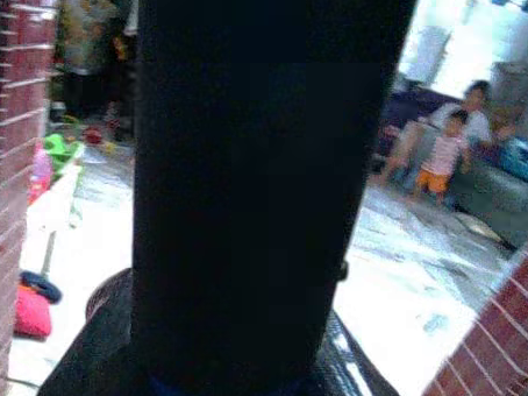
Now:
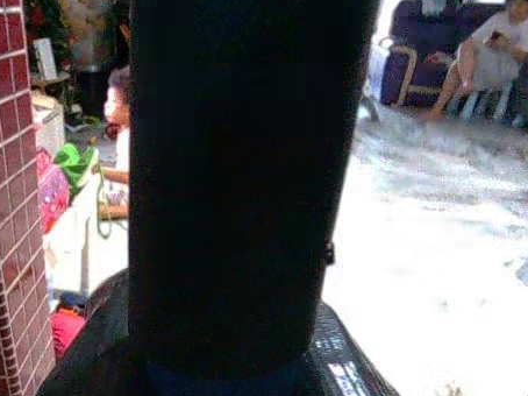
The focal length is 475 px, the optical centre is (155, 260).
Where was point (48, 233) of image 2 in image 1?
[29, 207]
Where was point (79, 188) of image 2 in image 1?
[59, 175]
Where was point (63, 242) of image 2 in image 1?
[38, 220]
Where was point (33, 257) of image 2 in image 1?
[16, 223]
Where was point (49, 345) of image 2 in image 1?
[13, 307]
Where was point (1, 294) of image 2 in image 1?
out of view
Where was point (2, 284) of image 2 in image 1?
out of view
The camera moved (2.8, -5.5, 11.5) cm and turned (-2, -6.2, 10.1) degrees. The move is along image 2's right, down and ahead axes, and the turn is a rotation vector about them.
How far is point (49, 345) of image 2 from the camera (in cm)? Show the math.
Match in image 1: (13, 307)
Lens distortion: small
Without the rotation = (13, 307) rotated by (2, 6.2, -10.1) degrees = (76, 308)
Shift in y = 308 − 345 = -37 px
Pixels from centre = 308 − 260 = 48 px
Depth = (focal length × move down − pixels from centre × move ahead) / shift = (475 × (-5.5) − 48 × 11.5) / (-37) = (-2612.5 − 552) / (-37) = -3164.5 / (-37) = 85.5 cm
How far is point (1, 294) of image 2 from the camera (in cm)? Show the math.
Match in image 1: out of view, so can't triangulate
Estimated depth ≈ 63.7 cm
